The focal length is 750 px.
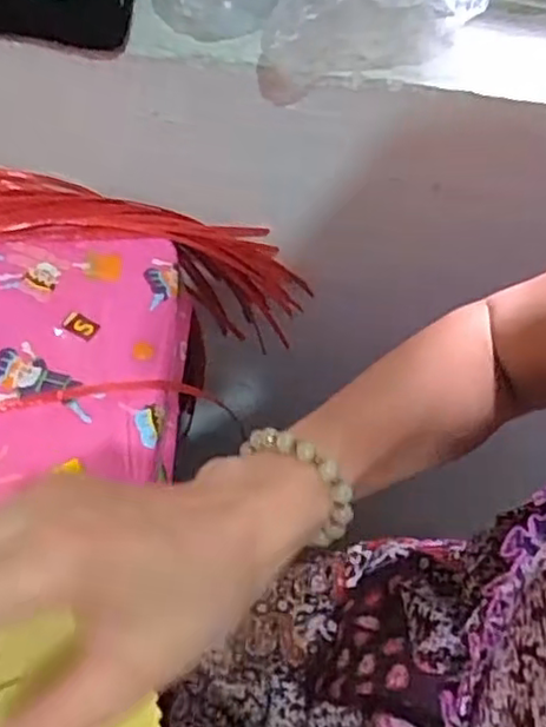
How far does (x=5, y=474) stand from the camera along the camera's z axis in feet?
1.438

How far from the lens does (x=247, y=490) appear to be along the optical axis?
0.982 feet

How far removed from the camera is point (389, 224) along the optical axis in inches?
22.86

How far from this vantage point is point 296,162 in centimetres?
53.0

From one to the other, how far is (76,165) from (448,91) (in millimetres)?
267

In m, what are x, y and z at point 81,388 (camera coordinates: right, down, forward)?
(-0.120, 0.014, 0.466)

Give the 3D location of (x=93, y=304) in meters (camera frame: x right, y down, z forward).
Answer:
(-0.124, -0.042, 0.508)

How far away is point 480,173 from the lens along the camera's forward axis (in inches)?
21.36

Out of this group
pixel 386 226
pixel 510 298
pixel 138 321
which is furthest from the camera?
pixel 386 226

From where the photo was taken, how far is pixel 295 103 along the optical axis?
0.486 m

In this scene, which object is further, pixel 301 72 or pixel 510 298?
pixel 301 72

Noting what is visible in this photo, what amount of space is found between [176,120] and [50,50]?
0.095m

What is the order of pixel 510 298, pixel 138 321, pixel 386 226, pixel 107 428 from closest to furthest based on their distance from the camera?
pixel 510 298
pixel 107 428
pixel 138 321
pixel 386 226

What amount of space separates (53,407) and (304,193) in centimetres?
24.2

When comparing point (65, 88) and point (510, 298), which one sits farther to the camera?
point (65, 88)

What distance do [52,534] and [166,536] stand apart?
4.0cm

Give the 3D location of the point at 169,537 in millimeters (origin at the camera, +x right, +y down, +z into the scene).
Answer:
(-36, 58, 259)

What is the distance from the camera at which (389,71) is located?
1.561 feet

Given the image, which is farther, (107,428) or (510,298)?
(107,428)

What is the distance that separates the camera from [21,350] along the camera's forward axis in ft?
1.578

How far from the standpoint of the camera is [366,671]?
449 millimetres

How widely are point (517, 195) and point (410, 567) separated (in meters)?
0.274

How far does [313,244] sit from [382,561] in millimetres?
242
